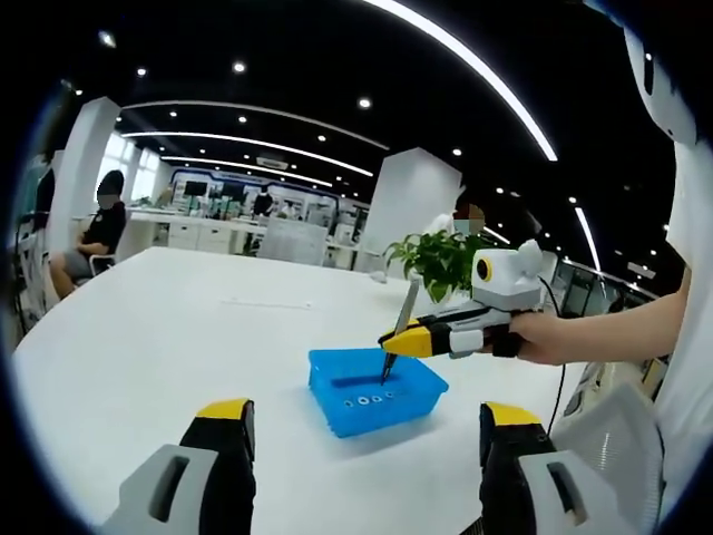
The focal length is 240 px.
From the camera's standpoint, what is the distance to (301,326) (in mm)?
495

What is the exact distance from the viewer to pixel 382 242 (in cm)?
337.7

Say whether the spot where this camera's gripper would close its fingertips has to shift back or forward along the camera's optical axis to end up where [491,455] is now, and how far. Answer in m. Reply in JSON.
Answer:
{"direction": "back", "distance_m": 0.049}

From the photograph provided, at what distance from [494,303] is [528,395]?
35.1 cm

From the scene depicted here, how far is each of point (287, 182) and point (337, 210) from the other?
1.263 metres

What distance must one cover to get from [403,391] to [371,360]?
7.4 cm

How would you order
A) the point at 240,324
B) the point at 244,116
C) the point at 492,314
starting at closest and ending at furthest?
the point at 492,314, the point at 240,324, the point at 244,116

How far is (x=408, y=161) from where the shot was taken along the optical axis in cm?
310.5

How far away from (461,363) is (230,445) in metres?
0.528

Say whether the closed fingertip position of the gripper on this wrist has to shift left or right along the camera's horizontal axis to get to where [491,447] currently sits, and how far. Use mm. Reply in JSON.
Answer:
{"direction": "right", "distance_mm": 45}

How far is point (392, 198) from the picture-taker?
331.0 cm

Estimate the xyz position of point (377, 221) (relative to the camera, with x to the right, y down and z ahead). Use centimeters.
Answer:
(12.0, -107.3, 356.7)

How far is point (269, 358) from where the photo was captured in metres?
0.346

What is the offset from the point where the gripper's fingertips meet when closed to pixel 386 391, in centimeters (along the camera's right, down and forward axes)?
(2.2, 10.0, 22.7)

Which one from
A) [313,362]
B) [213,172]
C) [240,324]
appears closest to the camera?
[313,362]

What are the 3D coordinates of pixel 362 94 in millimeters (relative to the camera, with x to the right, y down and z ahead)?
(-84, -2381, 2128)

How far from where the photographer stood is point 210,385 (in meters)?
0.239

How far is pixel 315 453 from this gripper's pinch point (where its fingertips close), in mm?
155

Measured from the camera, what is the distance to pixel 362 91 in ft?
6.804

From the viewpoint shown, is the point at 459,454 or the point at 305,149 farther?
the point at 305,149

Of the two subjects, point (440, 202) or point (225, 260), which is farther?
point (440, 202)

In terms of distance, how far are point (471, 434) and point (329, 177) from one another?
5151mm

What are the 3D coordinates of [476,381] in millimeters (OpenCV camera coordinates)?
(223, 191, 430)

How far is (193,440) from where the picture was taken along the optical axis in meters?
0.055

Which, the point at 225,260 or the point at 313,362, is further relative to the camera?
the point at 225,260

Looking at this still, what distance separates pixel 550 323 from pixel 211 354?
45.9 cm

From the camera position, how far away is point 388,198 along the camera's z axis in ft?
11.175
